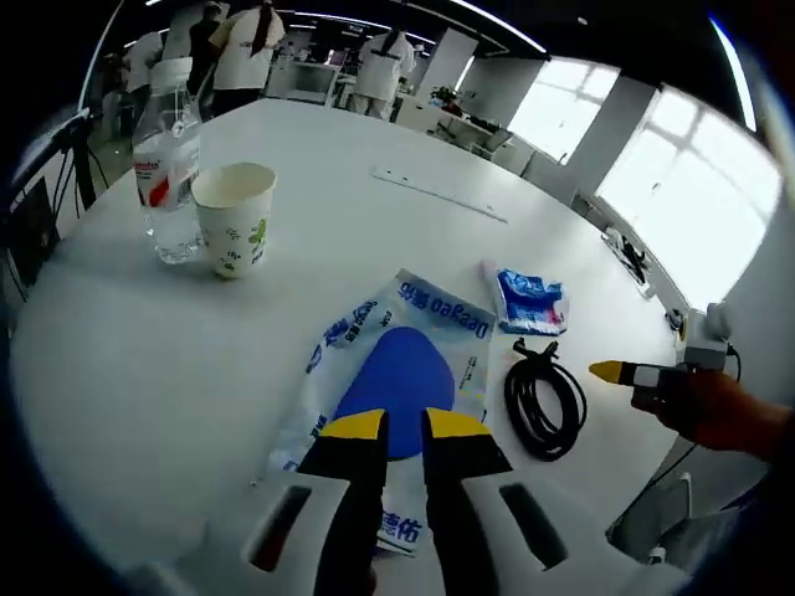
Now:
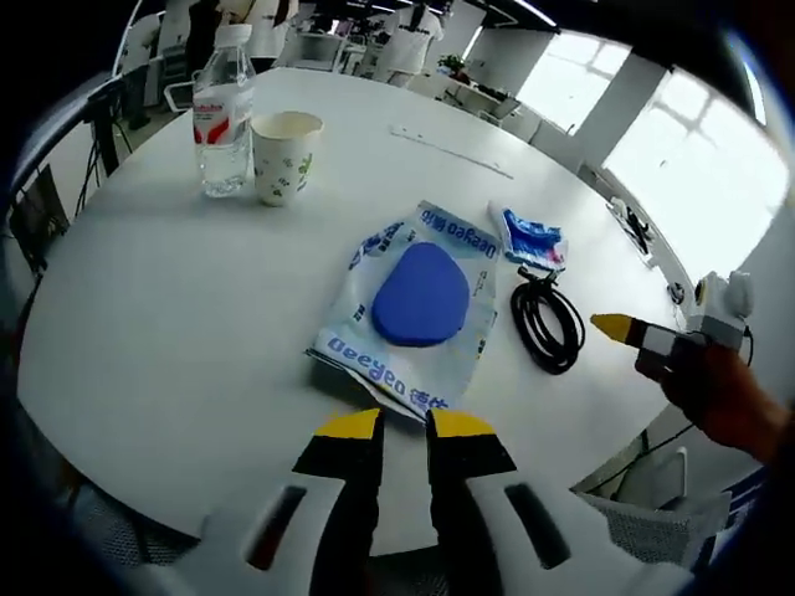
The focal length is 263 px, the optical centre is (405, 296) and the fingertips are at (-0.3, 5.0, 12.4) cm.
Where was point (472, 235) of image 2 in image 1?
[460, 312]
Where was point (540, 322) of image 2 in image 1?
[537, 406]
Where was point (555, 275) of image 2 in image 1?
[556, 343]
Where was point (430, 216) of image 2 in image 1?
[410, 290]
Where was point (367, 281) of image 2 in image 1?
[329, 384]
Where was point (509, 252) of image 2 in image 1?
[504, 322]
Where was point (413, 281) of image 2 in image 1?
[386, 378]
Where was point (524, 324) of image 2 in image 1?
[518, 411]
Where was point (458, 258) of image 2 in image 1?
[442, 344]
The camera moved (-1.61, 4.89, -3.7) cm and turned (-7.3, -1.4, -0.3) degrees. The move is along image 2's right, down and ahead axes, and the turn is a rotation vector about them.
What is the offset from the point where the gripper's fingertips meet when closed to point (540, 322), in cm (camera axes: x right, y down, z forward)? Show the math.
In image 1: (537, 406)
Lens distortion: too large to triangulate
Depth by eye ≈ 25.0 cm
Right of the camera ≈ 14.3 cm
Down from the camera ≈ 2.7 cm
From the fingertips = (right, down, depth) - fingertips = (14.3, 2.7, 25.0) - (-0.3, 5.0, 12.4) = (14.6, -2.3, 12.6) cm
Would the fingertips close on that exact spot? no
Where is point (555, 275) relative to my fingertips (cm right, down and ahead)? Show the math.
In image 1: (556, 343)
Lens distortion: too large to triangulate
Depth by eye ≈ 29.0 cm
Right of the camera ≈ 18.8 cm
Down from the camera ≈ -2.6 cm
From the fingertips = (right, down, depth) - fingertips = (18.8, -2.6, 29.0) - (-0.3, 5.0, 12.4) = (19.1, -7.6, 16.6) cm
Would the fingertips close on that exact spot? no
